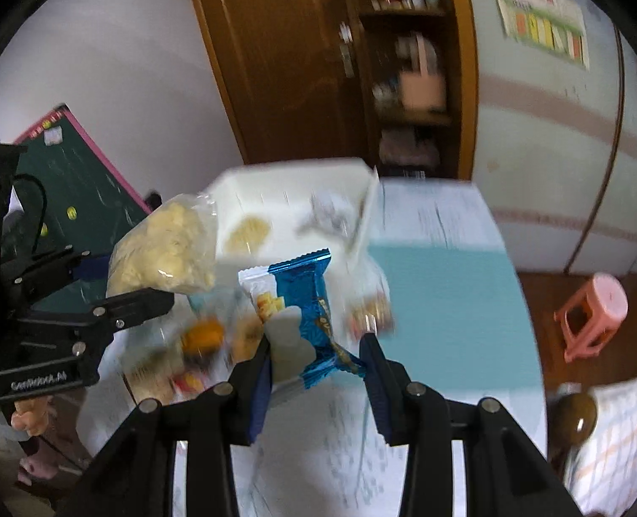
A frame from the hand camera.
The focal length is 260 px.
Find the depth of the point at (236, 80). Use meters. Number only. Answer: 1.237
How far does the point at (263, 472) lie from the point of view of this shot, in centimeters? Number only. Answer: 18.6
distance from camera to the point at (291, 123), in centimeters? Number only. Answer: 141.4
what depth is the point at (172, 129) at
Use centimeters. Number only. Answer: 100.1
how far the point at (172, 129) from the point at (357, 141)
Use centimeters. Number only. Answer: 103.3
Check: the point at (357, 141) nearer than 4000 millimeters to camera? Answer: Yes
